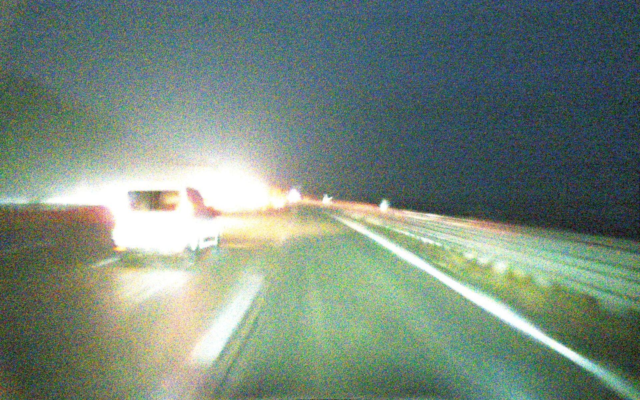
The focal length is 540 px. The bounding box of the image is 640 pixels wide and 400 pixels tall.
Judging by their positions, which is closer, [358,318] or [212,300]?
[358,318]

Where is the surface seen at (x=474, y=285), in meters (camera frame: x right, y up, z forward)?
(2.64, -1.49, 9.53)

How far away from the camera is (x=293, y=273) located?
36.0 feet

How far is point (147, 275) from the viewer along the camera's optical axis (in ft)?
34.9

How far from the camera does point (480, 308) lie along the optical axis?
25.5 ft

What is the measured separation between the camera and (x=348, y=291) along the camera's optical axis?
8.97 metres

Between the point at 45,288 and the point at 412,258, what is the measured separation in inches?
340

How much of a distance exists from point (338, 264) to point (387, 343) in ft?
21.1

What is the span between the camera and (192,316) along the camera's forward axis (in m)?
6.99

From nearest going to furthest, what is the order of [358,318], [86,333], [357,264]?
[86,333] < [358,318] < [357,264]

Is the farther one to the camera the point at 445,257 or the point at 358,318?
the point at 445,257

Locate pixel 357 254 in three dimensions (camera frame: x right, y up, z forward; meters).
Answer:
(0.86, -1.48, 14.57)

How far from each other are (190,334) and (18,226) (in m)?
23.1

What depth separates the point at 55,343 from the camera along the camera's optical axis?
569cm

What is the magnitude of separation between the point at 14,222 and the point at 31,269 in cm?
1616

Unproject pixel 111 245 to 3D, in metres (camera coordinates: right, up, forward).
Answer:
(-4.21, -0.93, 10.63)

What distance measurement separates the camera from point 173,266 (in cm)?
1074

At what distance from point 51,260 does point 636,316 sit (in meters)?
12.1

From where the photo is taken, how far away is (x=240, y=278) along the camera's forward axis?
1041 centimetres

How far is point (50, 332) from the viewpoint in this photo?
6.09 m

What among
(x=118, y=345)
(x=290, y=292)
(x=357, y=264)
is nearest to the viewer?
(x=118, y=345)

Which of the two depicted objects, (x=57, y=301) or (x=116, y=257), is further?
(x=116, y=257)

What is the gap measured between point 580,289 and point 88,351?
6.28m
